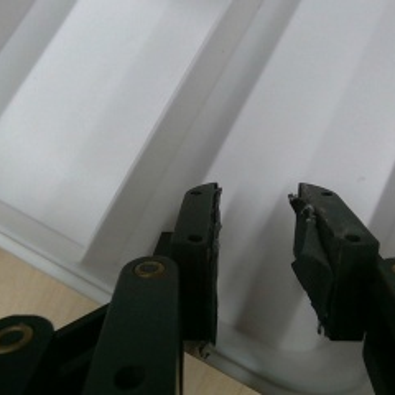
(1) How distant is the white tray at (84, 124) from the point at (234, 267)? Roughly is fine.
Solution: 7 cm
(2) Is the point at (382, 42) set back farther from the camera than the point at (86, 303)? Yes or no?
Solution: no
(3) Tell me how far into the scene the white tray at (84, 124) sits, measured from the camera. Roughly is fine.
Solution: 13 cm
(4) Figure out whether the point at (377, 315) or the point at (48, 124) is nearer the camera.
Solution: the point at (377, 315)
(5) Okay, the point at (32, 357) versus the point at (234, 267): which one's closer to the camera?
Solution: the point at (32, 357)
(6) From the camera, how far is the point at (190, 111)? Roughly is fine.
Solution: 12 cm
